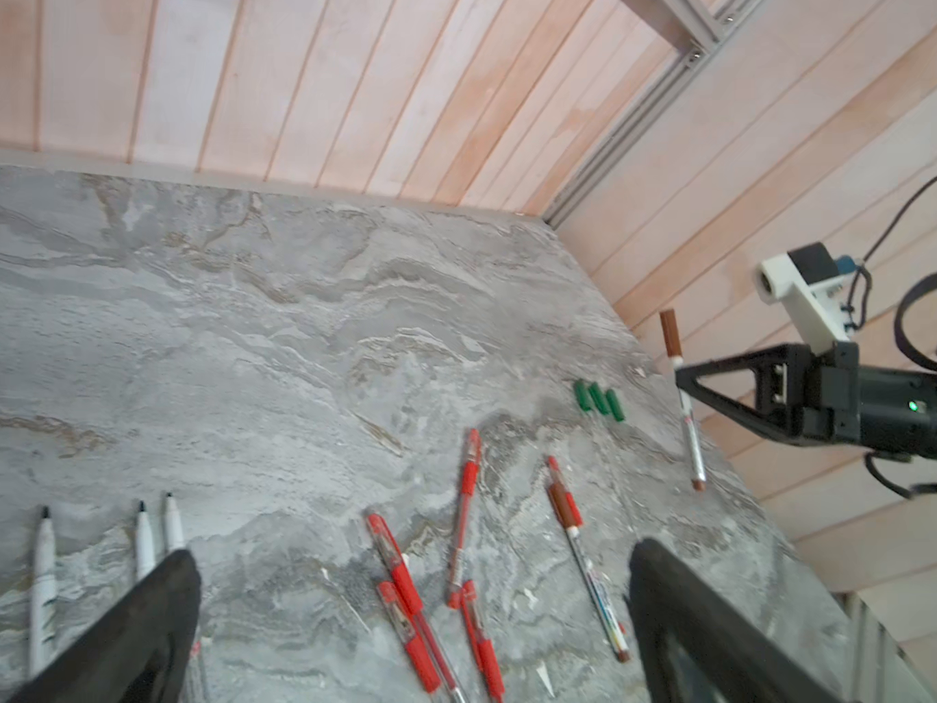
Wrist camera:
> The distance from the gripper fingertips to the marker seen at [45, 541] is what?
0.238 metres
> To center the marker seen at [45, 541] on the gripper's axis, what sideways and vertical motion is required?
left by 0.186 metres, down by 0.117 metres
